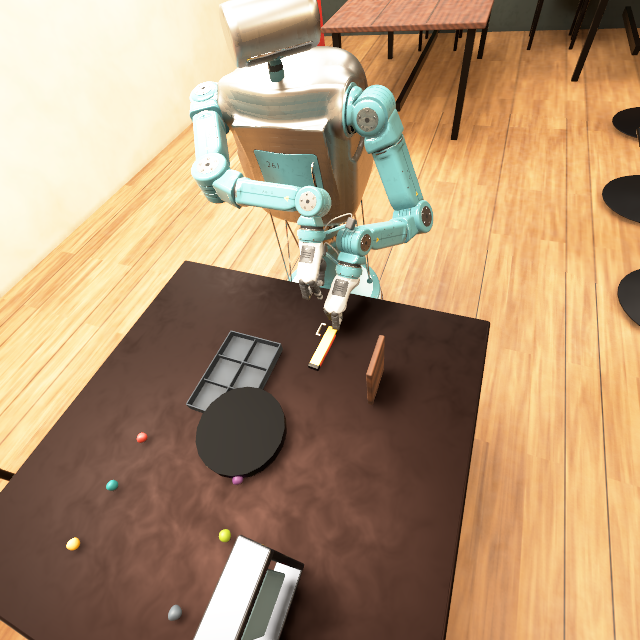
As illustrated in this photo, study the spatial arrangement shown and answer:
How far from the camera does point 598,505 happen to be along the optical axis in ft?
4.220

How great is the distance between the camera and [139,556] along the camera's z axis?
709 mm

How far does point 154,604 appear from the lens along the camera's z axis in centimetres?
66.0

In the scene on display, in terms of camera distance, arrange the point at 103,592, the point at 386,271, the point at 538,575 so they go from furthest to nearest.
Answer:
1. the point at 386,271
2. the point at 538,575
3. the point at 103,592

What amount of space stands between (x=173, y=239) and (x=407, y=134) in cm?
197.8

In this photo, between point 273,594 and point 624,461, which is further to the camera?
point 624,461

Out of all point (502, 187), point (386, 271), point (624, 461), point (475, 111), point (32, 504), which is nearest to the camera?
point (32, 504)

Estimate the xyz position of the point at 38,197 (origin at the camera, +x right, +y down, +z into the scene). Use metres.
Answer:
(-1.868, -0.813, 2.446)

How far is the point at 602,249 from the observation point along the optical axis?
1973 mm

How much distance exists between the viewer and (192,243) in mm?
2451

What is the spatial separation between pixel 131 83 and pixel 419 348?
10.696 ft

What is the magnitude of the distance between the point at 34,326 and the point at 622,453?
295.8cm

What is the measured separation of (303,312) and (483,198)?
1875mm

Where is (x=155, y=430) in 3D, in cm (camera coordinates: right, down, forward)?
(-38.5, 25.9, 86.3)

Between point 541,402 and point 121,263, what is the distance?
8.196 ft

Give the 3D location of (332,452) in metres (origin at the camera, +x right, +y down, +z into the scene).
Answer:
(0.026, 0.281, 0.780)

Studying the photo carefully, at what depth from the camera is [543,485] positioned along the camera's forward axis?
1344mm

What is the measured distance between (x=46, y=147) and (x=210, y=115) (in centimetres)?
216.9

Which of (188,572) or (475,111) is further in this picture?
(475,111)

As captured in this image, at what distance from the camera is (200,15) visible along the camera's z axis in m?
3.385

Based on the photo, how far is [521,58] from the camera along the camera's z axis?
3496 millimetres

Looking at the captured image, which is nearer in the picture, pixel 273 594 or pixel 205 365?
pixel 273 594

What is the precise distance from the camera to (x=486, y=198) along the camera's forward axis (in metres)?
2.344
